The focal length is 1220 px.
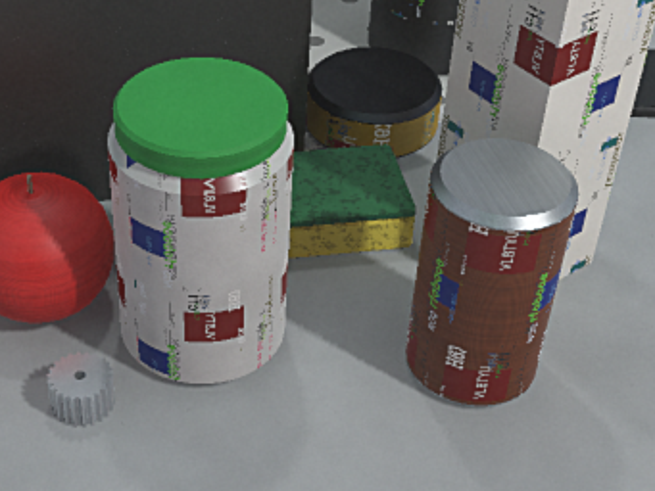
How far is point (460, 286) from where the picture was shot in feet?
1.865

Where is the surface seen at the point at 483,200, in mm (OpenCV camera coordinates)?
(68, -20, 548)

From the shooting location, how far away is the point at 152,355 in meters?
0.607

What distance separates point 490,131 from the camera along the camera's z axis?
0.626m

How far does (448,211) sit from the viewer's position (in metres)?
0.550

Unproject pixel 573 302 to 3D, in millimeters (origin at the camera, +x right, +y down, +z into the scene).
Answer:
(133, 31, 682)

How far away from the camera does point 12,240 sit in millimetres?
595

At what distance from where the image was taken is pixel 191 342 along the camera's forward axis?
0.591 meters

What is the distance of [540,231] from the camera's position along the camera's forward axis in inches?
21.42

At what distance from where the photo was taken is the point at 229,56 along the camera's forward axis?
0.681m

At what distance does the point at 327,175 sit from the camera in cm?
70.8
